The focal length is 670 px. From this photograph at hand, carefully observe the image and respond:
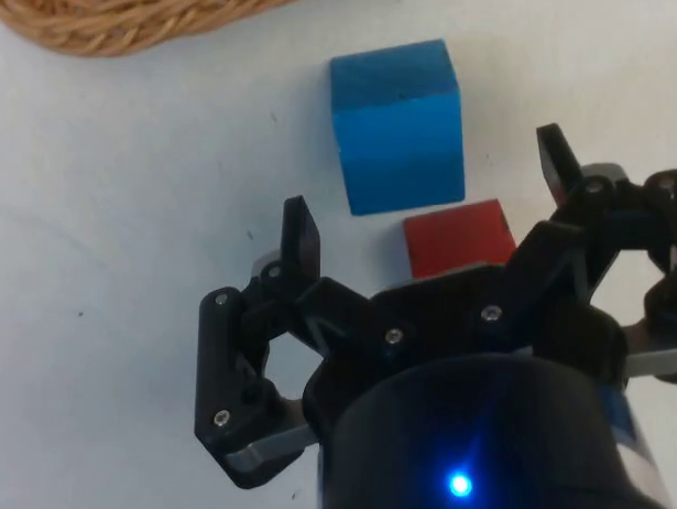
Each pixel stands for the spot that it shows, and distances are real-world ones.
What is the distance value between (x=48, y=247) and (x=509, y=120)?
0.783ft

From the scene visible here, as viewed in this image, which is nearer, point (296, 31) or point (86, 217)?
point (296, 31)

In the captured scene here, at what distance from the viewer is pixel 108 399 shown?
1.403 feet

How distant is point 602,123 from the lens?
12.34 inches

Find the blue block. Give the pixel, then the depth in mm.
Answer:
(397,126), 254 mm

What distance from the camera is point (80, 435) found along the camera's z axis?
451mm

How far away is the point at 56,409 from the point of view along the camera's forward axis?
0.43m

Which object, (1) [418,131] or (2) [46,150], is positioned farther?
(2) [46,150]

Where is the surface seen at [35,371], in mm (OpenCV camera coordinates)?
(-184, 71, 409)

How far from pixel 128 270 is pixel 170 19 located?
0.17 metres

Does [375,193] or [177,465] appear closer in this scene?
[375,193]

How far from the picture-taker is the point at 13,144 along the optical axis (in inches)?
12.27

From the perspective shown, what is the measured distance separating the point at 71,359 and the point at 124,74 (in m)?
0.19

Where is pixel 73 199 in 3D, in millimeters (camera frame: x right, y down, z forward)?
(-130, -27, 331)

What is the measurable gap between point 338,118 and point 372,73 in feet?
0.10

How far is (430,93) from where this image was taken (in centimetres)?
24.8

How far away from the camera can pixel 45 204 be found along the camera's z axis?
0.33 m

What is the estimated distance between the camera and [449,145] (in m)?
0.26
